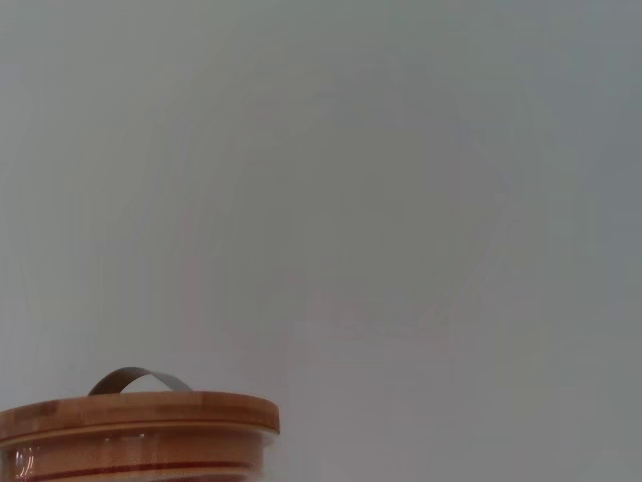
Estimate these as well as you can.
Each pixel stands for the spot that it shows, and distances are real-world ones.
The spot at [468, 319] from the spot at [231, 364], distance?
Measured point to point, the spot at [468, 319] and the spot at [231, 364] are 16.6 cm apart.
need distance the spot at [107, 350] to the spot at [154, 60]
The segment joining the spot at [107, 350] and the spot at [154, 60] has a length of 21.8 cm.
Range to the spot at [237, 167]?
Judging by eye, the spot at [237, 167] is 44.7 cm from the camera.
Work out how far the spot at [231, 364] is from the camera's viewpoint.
The camera is separated from the spot at [231, 364] by 42.2 cm.
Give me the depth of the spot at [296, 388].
The range from the camera to the spot at [296, 388] is 41.6 cm.
